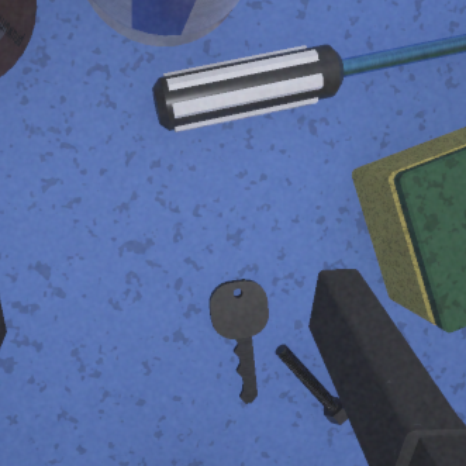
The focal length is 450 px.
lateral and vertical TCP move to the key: right 1.3 inches; down 2.4 inches
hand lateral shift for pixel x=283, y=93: right 1.8 inches
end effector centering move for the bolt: right 2.5 inches; down 3.3 inches
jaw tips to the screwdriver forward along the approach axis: 3.0 inches
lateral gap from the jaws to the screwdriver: right 1.8 inches
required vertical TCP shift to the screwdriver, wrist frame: up 1.5 inches
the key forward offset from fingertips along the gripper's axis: 2.3 inches
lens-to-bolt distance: 7.4 inches
